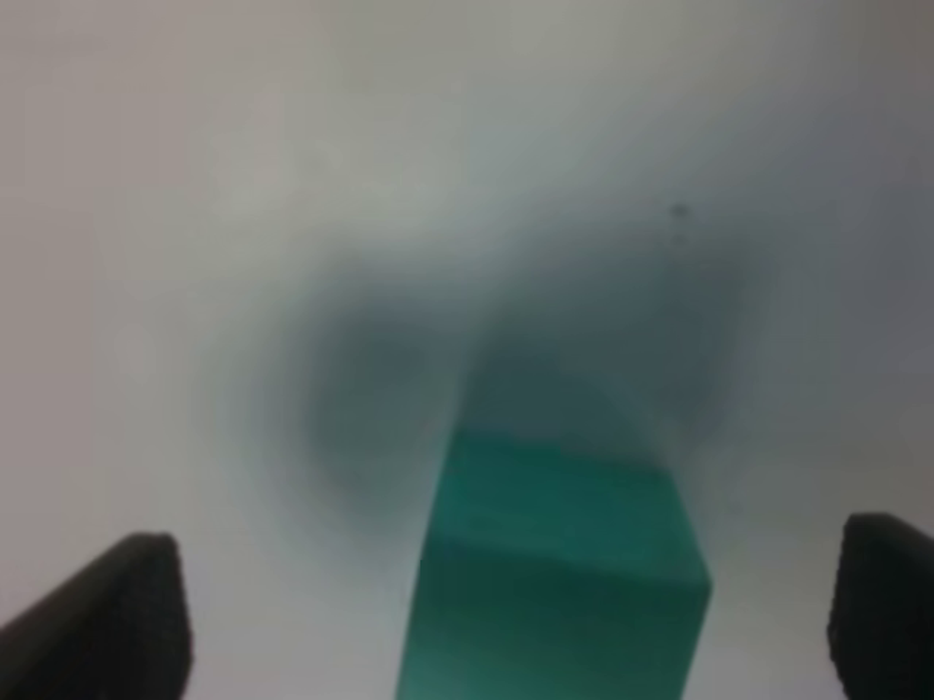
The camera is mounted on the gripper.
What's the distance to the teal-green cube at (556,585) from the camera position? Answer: 11.6 centimeters
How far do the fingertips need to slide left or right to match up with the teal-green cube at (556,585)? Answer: 0.8 centimeters to the right
